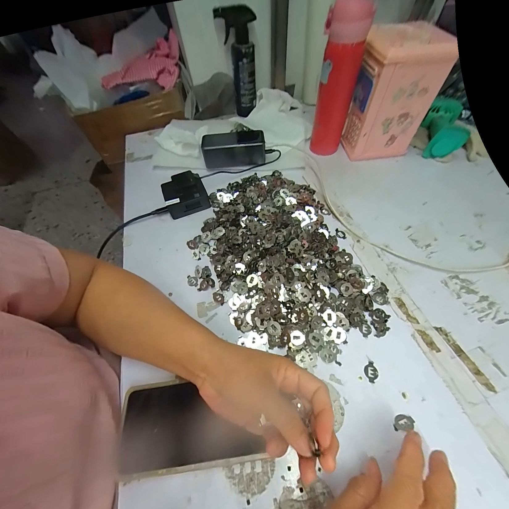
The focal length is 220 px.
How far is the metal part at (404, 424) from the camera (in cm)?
23.4
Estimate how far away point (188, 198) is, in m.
0.391
